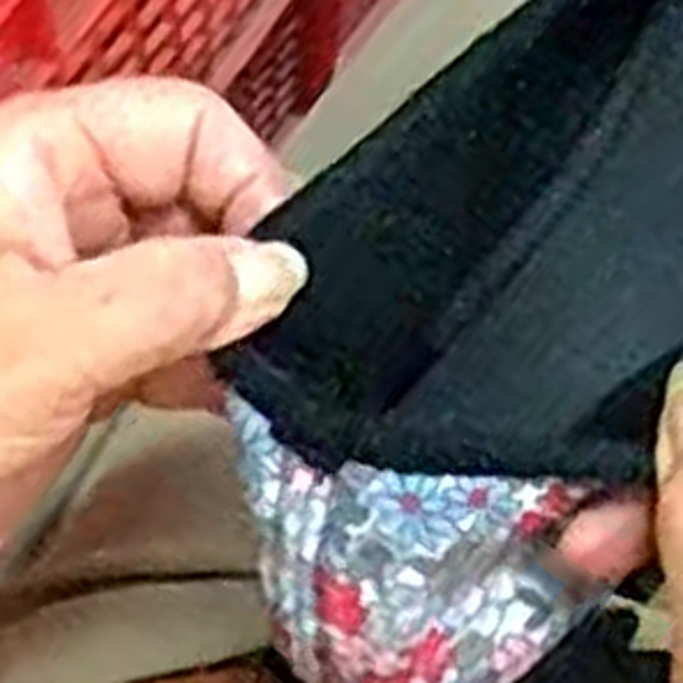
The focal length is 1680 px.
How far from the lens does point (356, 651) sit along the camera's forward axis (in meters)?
0.315

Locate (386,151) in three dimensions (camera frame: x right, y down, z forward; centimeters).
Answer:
(0.8, -3.5, 31.5)

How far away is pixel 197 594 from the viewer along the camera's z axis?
17.79 inches

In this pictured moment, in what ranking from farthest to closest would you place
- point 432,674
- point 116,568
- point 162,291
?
point 116,568
point 432,674
point 162,291

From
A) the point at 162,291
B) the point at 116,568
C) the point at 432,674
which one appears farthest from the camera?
the point at 116,568

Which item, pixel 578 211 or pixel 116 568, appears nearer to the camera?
pixel 578 211

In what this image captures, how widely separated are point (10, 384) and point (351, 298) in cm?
6.8

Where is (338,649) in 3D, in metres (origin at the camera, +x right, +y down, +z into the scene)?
(-0.001, 0.058, 0.314)

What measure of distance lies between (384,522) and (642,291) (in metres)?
0.065

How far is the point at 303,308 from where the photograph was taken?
1.027ft

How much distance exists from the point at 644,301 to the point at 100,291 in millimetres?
100

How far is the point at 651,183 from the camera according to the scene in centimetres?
31.3

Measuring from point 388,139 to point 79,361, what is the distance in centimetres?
7.3

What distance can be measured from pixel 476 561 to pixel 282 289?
0.200ft

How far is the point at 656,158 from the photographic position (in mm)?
313

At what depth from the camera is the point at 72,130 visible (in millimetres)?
302

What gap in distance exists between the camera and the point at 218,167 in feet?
1.040

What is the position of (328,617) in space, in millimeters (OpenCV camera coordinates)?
(-2, 52, 311)

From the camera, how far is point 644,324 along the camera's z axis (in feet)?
1.020

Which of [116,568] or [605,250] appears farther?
[116,568]

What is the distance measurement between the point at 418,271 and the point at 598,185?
37 mm

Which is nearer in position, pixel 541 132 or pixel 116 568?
pixel 541 132

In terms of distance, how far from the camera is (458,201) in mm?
317
